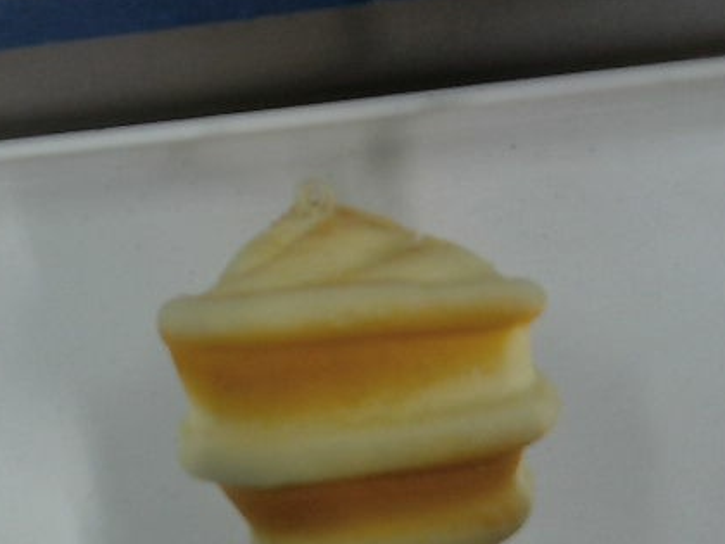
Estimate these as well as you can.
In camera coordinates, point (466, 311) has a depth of 11 centimetres.
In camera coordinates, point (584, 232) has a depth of 16 centimetres.
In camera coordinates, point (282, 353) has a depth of 10 centimetres.
